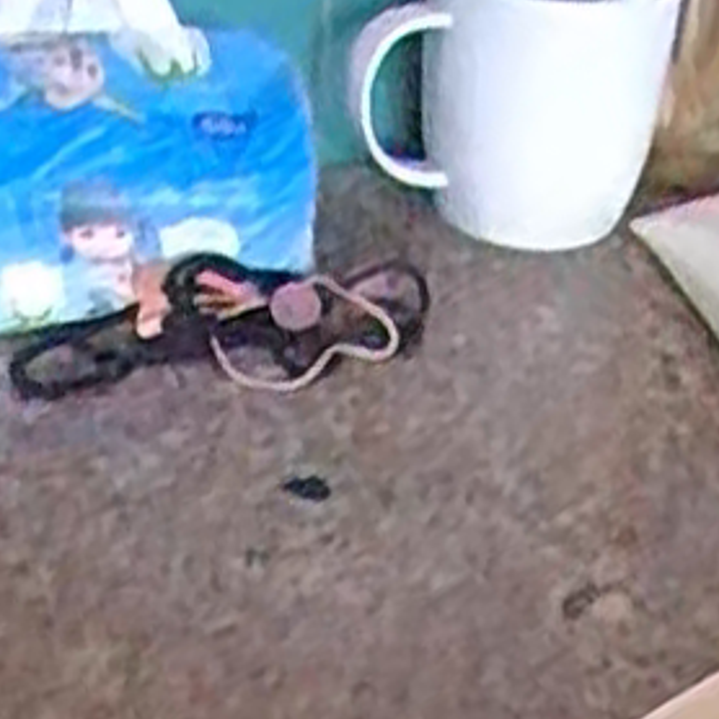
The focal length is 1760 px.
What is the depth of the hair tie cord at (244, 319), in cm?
56.4
